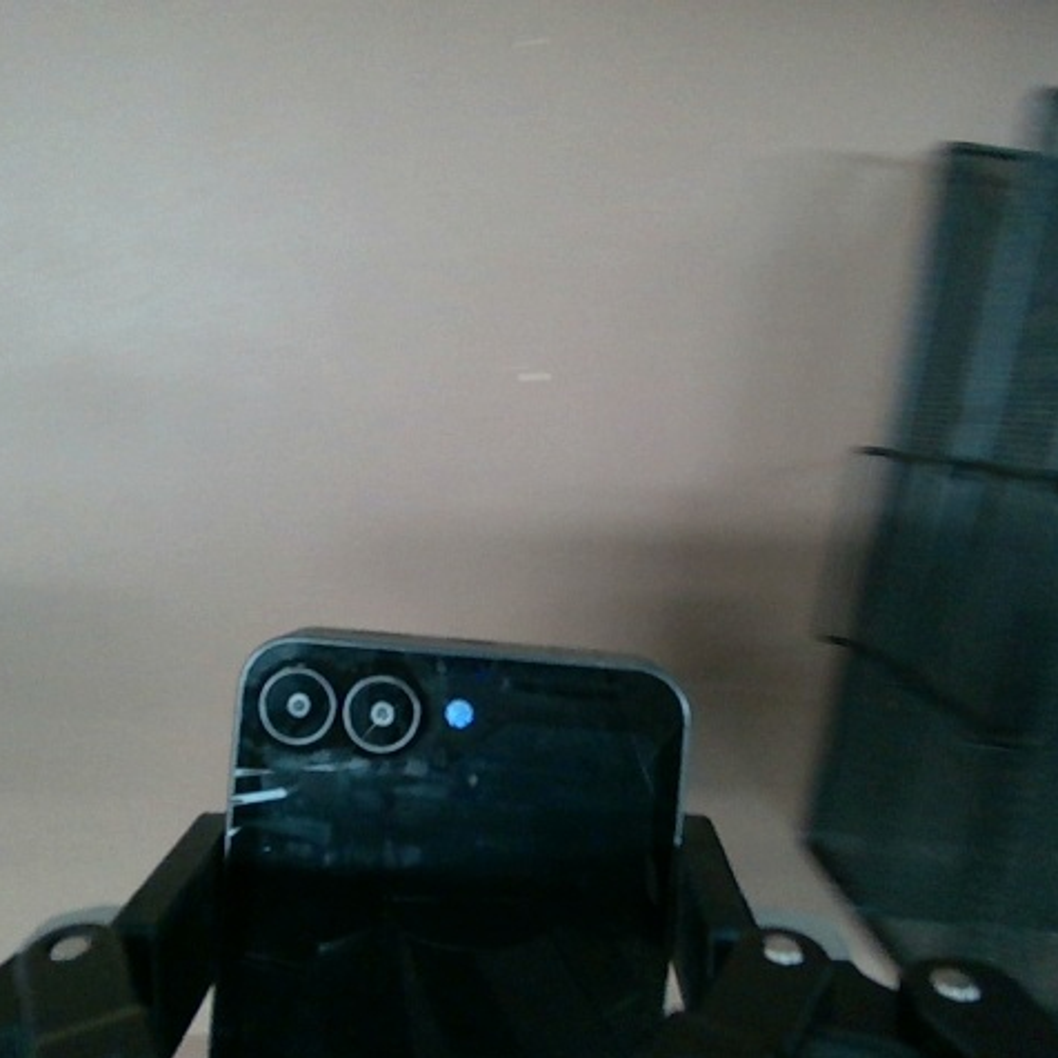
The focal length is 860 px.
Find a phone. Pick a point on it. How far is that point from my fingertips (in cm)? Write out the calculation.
Where the fingertips would meet: at (460, 850), depth ~ 16.4 cm
Phone: at (454, 827), depth ~ 13.4 cm
Ahead = object depth - fingertip depth = 13.4 - 16.4 = -3.0 cm
Right of the fingertips ~ 0.1 cm
Down from the fingertips ~ -1.4 cm
Total distance = sqrt(ahead**2 + right**2 + down**2) = sqrt((-3.0)**2 + 0.1**2 + (-1.4)**2) = 3.3 cm
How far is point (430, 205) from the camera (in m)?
0.357
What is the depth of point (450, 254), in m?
0.360
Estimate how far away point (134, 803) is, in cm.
38.4
